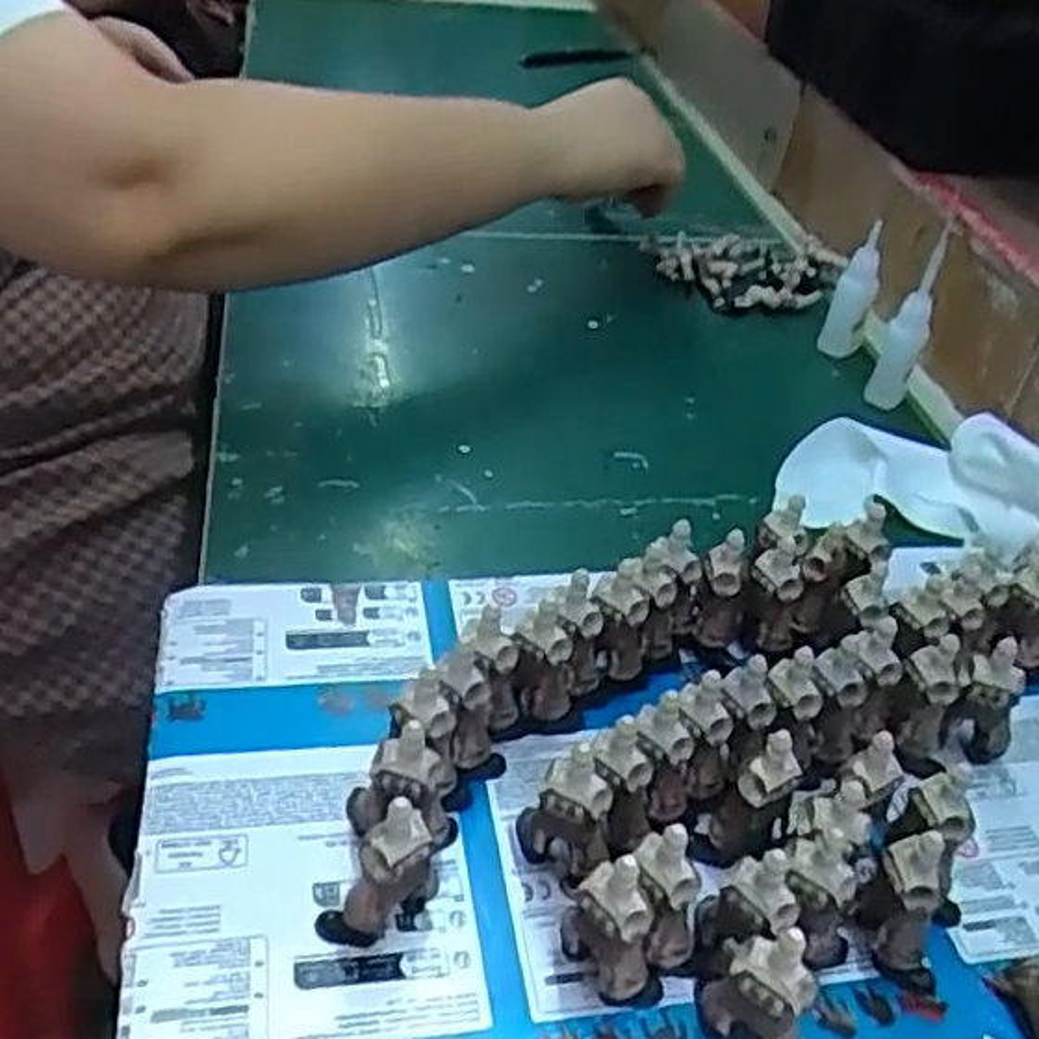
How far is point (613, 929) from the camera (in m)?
0.31
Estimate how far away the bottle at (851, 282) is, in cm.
66.3
